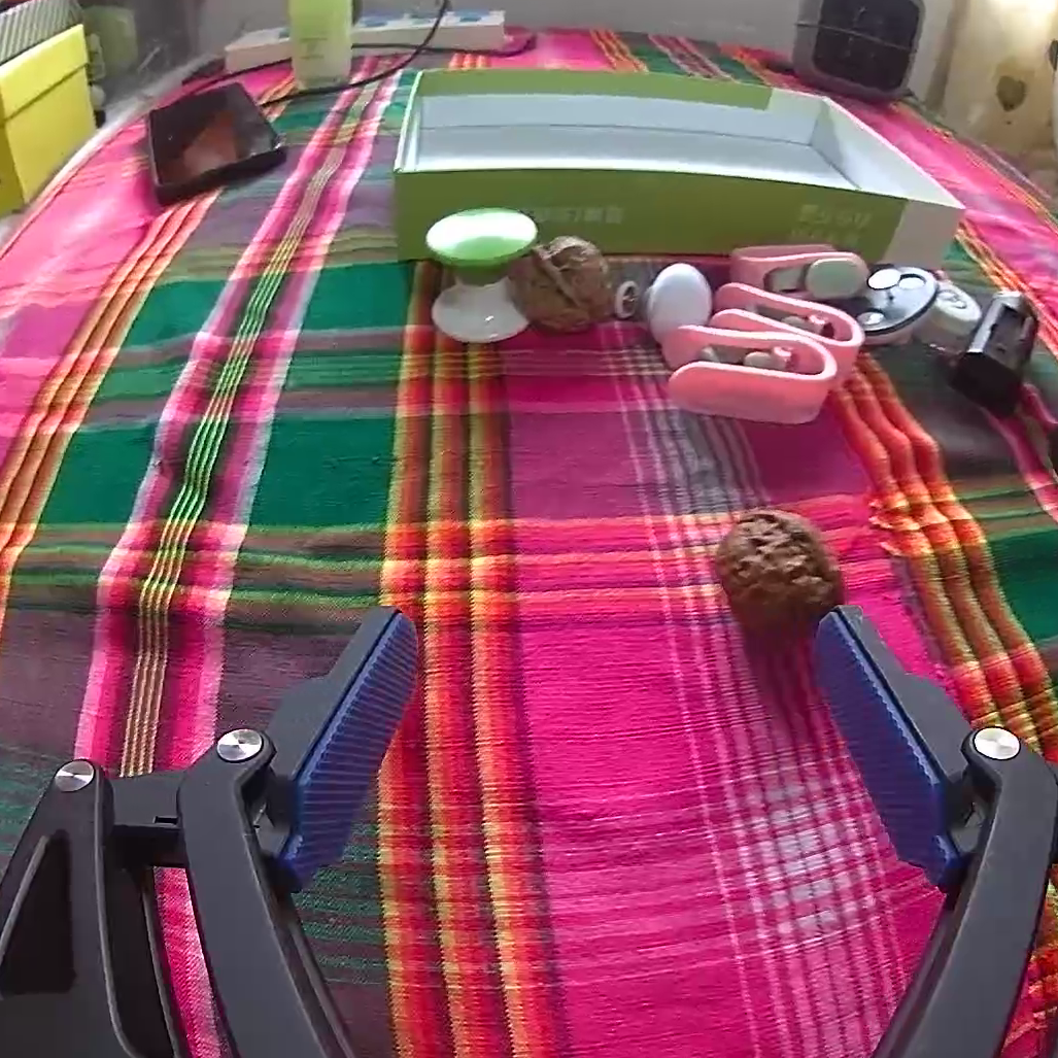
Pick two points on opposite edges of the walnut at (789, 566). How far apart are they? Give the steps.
True size ≈ 2.3 cm
Opposite edges: (729, 602), (825, 546)
Size in the image = √((825 - 729)² + (602 - 546)²) = 111 px
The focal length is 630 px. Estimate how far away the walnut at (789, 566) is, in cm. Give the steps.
Distance from the camera = focal length × true size / size in the image = 630 × 2.3 / 111 = 13.1 cm
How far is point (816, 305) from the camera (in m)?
0.195
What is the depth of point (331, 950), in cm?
7.8
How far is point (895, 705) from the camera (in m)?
0.081
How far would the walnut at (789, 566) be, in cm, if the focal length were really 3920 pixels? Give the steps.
Distance from the camera = focal length × true size / size in the image = 3920 × 2.3 / 111 = 81.2 cm
